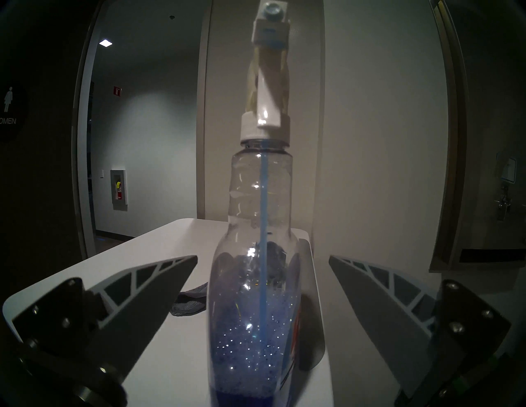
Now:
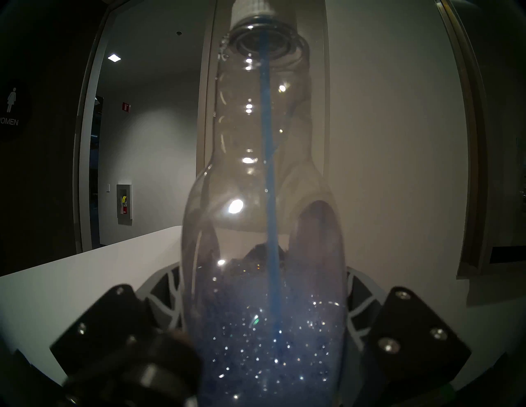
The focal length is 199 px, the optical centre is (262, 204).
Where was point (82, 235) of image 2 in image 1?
[83, 225]
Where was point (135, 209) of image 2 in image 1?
[130, 195]
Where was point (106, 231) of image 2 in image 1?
[101, 217]
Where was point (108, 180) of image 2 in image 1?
[102, 166]
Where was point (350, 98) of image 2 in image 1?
[341, 112]
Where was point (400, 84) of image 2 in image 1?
[389, 99]
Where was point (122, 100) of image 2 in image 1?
[113, 84]
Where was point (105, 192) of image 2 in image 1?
[99, 178]
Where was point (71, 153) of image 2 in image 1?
[69, 146]
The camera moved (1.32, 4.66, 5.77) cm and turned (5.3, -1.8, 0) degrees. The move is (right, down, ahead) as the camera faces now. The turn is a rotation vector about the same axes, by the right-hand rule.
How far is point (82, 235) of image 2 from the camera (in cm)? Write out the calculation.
Match in image 1: (83, 225)
Lens distortion: too large to triangulate
Estimated depth ≈ 108.2 cm
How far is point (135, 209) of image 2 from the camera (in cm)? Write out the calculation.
Match in image 1: (130, 195)
Lens distortion: too large to triangulate
Estimated depth ≈ 284.9 cm
